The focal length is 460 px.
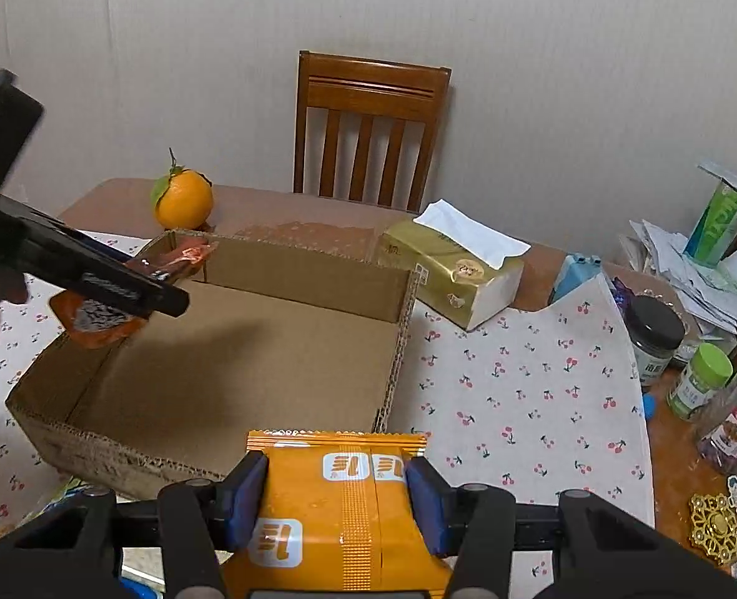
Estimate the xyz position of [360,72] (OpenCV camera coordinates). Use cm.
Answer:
(-1.4, -59.4, 110.9)

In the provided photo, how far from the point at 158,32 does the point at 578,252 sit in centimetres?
145.0

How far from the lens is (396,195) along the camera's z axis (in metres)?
1.298

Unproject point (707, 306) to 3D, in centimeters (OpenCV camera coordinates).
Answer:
(78.7, -1.0, 86.7)

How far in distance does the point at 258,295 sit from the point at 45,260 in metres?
0.297

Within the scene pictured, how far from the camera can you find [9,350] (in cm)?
38.1

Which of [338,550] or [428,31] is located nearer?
[338,550]

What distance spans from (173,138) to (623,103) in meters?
1.352

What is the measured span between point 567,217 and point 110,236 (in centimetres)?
120.9

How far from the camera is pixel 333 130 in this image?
121.0cm

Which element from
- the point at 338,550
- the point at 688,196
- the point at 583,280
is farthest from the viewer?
the point at 688,196

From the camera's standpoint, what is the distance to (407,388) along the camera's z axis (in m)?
0.412

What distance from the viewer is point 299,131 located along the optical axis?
3.932ft

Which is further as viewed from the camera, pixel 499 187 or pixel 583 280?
pixel 499 187

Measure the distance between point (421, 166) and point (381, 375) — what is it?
908mm

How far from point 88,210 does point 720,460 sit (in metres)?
0.892

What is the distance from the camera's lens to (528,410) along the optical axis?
0.406 m

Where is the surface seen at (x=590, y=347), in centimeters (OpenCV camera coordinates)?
(23.5, 4.5, 45.1)

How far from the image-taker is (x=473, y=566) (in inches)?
2.46

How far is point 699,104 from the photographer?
0.984 meters

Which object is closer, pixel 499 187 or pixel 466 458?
pixel 466 458

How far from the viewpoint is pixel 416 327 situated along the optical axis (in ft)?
1.572

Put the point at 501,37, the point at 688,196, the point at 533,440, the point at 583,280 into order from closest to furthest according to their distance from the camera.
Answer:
the point at 533,440, the point at 583,280, the point at 501,37, the point at 688,196
